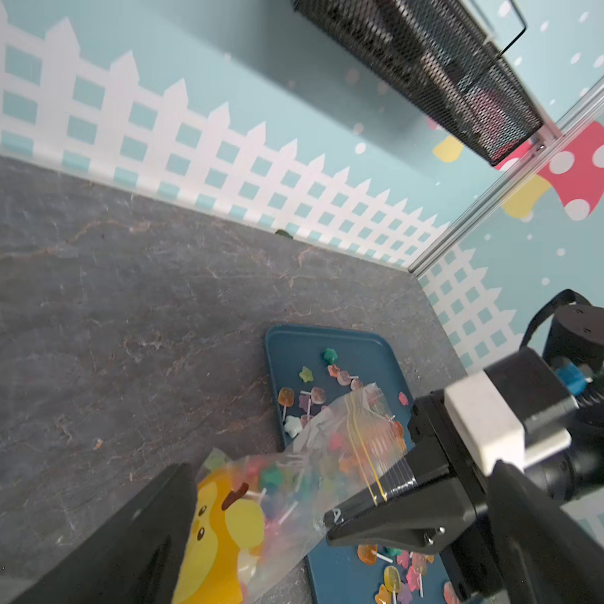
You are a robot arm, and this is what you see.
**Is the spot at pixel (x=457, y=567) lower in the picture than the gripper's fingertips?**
Yes.

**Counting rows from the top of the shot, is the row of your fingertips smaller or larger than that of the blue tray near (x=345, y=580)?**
The row number is smaller for the fingertips.

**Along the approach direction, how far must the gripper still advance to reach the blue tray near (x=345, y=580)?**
The blue tray near (x=345, y=580) lies ahead of the gripper tips, along the gripper axis, by 12.6 cm.

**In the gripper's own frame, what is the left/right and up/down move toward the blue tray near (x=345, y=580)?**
To center the blue tray near (x=345, y=580) on the tool axis, the gripper moves 0.7 cm to the right and 32.3 cm down.

